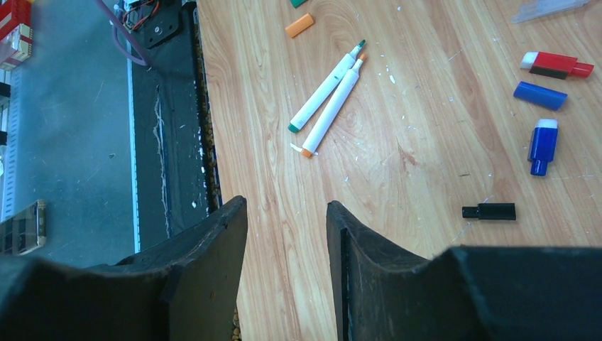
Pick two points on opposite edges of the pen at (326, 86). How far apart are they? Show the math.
True span: about 11.2 cm
Edges: (290, 131), (365, 40)
Span in pixels = sqrt((365 - 290)^2 + (131 - 40)^2) = 118 px
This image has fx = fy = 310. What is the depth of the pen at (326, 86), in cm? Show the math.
Depth = focal length * true span / span in pixels = 310 * 11.2 / 118 = 29.4 cm
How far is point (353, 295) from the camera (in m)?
0.076
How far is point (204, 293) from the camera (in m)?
0.081
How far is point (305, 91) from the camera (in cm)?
31.8
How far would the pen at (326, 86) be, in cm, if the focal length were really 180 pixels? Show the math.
Depth = focal length * true span / span in pixels = 180 * 11.2 / 118 = 17.1 cm
